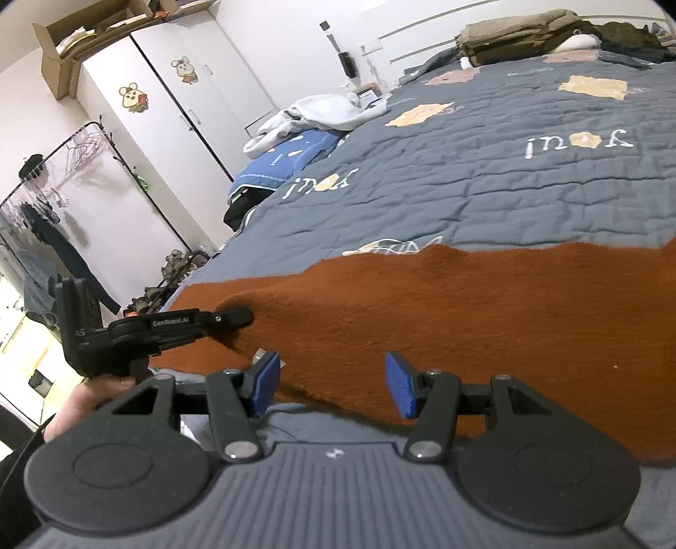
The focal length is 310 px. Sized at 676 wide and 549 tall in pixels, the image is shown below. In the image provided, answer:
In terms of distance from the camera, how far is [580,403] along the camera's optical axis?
0.461ft

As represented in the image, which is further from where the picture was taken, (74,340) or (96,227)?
(96,227)

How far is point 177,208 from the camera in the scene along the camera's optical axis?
72.93 inches

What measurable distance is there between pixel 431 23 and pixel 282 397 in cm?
180.5

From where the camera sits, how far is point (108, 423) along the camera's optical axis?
54mm

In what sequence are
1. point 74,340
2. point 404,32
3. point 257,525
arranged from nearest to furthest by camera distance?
point 257,525 → point 74,340 → point 404,32

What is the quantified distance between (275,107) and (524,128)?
2289 millimetres

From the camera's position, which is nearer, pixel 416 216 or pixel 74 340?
pixel 74 340

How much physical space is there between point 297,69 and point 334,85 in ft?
1.077

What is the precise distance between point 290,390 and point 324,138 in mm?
1001

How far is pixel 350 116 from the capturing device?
1062 mm

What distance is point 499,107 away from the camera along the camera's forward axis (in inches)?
22.71

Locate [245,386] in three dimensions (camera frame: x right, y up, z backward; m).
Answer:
(-0.028, -0.032, -0.093)

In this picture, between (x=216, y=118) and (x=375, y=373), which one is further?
(x=216, y=118)

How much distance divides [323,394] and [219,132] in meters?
2.156

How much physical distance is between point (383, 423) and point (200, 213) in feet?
6.531

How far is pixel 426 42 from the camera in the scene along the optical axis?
1.272m

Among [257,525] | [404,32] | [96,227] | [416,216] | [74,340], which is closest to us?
[257,525]

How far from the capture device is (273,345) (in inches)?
11.50

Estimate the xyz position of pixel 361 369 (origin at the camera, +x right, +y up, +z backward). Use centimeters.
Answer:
(2.2, -6.9, -24.8)

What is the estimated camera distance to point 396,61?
148.5cm

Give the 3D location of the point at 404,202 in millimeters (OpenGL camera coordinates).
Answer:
(106, 122, -455)

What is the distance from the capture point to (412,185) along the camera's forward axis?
483 mm
